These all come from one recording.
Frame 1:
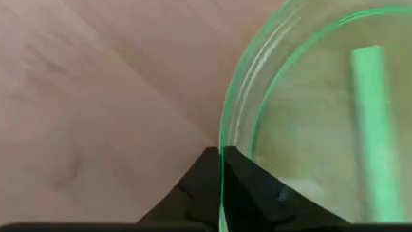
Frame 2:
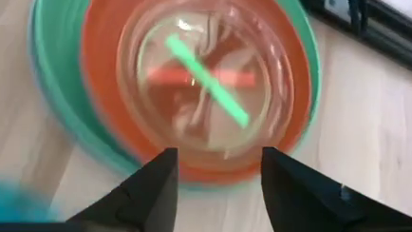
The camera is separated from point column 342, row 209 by 65 millimetres.
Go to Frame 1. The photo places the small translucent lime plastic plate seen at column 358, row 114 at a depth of 126 millimetres.
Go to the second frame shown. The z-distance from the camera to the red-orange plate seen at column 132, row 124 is 203 millimetres.
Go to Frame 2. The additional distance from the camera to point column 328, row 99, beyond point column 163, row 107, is 132 millimetres.
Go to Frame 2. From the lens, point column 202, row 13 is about 256 millimetres away.
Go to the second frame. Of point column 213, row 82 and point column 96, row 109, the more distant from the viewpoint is point column 213, row 82.
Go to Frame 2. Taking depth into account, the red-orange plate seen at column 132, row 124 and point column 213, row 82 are 78 millimetres apart.
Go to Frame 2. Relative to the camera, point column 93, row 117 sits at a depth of 199 millimetres.
